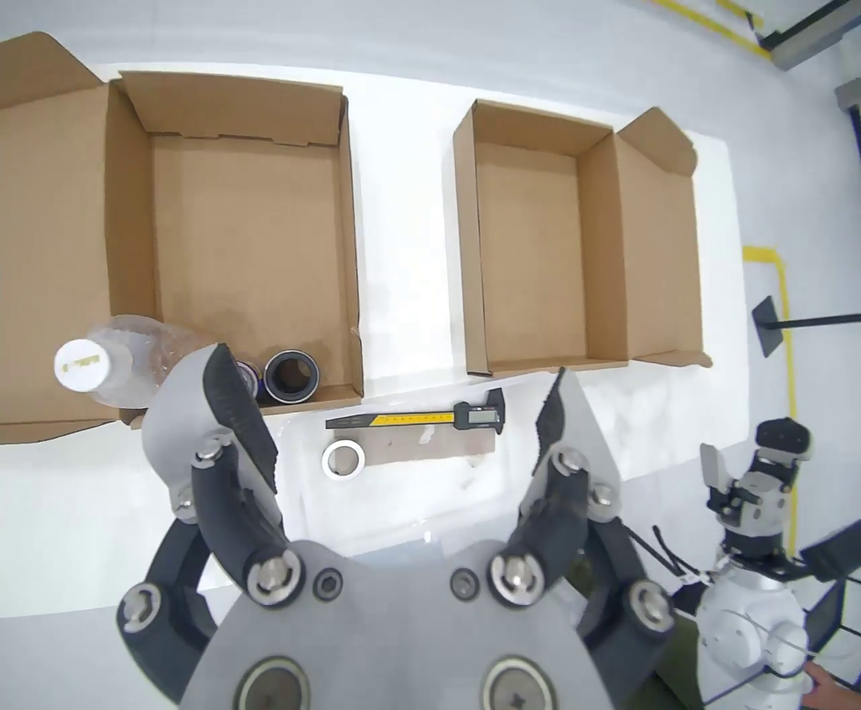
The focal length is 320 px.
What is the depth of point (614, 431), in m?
0.51
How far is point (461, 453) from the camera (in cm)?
43.1
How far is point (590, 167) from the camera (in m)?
0.45
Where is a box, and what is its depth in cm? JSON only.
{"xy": [196, 200], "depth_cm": 33.8}
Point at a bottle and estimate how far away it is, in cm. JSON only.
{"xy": [124, 358], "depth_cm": 18.3}
